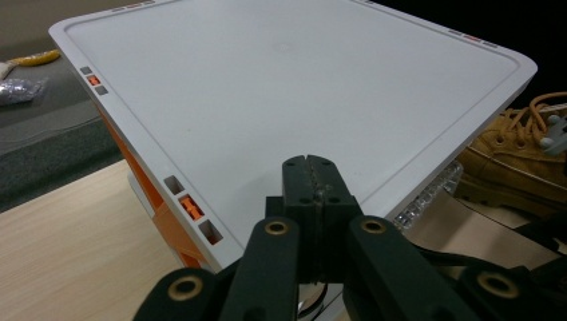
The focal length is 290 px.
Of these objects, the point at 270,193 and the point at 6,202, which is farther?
the point at 6,202

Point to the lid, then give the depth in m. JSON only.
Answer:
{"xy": [294, 86], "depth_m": 0.168}

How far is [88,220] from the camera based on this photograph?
29.2 centimetres

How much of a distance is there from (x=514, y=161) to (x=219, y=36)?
0.949 feet

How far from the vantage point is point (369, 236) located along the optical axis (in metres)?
0.066

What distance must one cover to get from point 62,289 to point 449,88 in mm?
333

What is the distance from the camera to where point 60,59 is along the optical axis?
171.0cm

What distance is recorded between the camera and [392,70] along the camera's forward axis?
0.184 m

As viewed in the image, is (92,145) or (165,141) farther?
(92,145)

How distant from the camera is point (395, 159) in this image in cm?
12.9

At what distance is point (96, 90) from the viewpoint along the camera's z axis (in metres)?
0.153

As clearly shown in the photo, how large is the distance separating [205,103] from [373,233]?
11.6 cm

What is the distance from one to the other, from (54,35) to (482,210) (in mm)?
421

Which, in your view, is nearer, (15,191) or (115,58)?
(115,58)

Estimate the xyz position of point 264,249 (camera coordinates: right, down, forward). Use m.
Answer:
(-0.004, 0.019, 0.061)

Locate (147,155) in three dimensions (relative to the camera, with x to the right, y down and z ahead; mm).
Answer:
(-57, -2, 122)

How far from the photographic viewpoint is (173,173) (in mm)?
116

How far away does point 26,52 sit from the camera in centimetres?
109.9
